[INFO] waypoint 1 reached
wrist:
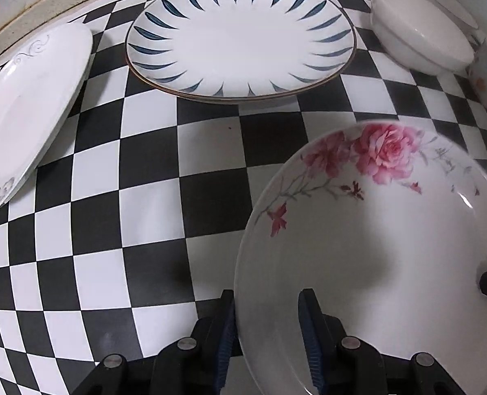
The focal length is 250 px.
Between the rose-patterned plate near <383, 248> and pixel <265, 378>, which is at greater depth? The farther one is the rose-patterned plate near <383, 248>.
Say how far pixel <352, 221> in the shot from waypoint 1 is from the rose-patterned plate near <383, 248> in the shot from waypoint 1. Roughly 3.0 cm in a straight line.
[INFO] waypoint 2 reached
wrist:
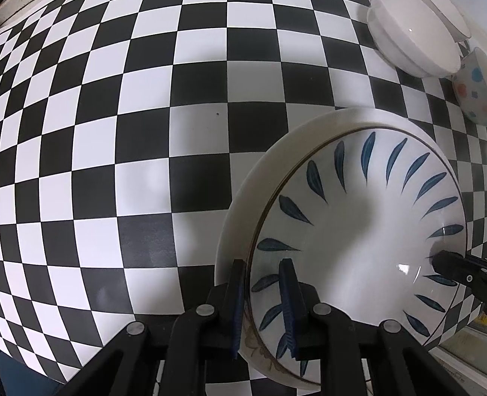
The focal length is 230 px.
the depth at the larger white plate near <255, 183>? Close to 11.7 cm.
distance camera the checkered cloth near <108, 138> Looks like 15.1 cm.
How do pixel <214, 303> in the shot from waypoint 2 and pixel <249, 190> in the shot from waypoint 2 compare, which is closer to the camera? Pixel <214, 303> in the shot from waypoint 2, it seems.
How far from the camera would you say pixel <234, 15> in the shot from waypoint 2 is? I'd say 15.3 cm.
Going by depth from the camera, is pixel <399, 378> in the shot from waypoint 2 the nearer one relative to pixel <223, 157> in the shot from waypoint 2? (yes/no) yes
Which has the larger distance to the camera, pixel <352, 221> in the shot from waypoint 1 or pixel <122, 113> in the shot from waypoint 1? Probably pixel <122, 113> in the shot from waypoint 1.
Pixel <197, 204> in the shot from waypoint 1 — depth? About 16.2 cm from the camera.
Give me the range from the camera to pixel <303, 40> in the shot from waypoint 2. 16.4 cm, roughly.
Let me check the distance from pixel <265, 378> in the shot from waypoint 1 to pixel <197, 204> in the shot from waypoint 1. Around 11.2 cm, point to point.
